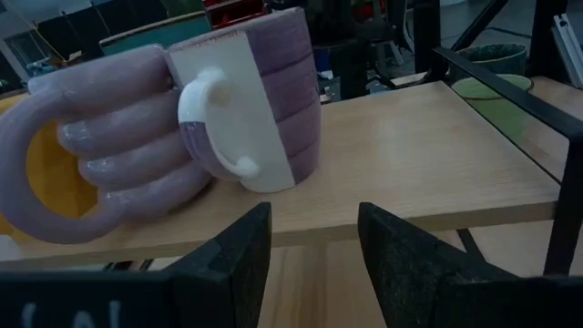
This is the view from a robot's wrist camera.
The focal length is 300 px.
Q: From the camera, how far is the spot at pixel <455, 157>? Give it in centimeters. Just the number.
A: 18.1
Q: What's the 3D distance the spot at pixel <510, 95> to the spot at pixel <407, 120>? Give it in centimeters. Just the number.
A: 8.2
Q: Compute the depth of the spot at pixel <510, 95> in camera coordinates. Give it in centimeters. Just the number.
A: 15.9
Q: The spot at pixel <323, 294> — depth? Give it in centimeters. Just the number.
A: 28.5
